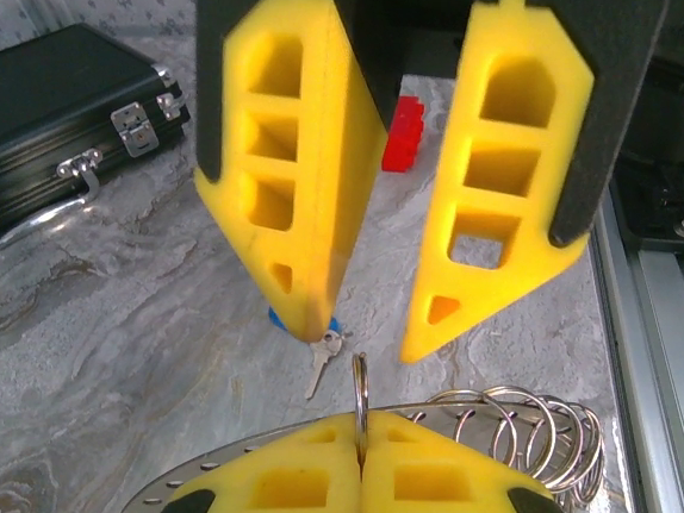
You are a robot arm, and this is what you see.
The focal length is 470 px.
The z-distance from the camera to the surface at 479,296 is 7.8 cm.
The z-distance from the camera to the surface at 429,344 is 8.4 cm.
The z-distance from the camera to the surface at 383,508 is 5.9 cm.
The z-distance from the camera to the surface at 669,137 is 30.7 cm.
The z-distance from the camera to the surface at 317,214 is 8.6 cm.
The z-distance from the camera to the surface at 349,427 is 8.3 cm.
